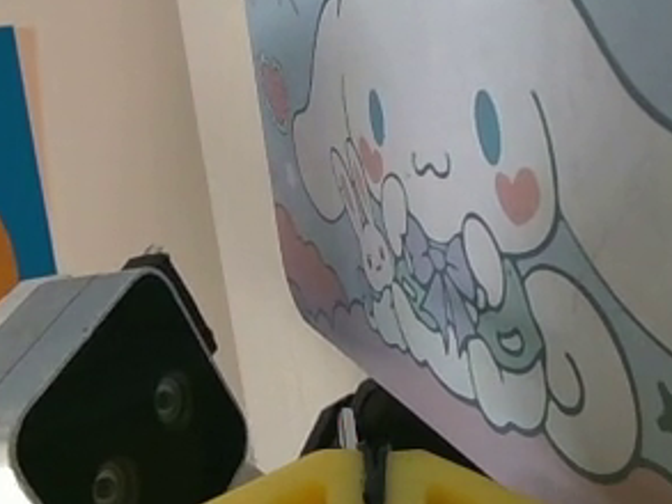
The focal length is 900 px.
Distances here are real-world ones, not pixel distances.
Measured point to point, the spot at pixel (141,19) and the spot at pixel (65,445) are 27.7 inches apart.
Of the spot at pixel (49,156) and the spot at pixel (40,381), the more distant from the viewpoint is the spot at pixel (49,156).
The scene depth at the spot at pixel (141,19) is 30.8 inches.
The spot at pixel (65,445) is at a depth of 5.2 inches.
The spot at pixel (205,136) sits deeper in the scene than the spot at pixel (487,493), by 24.1 inches.
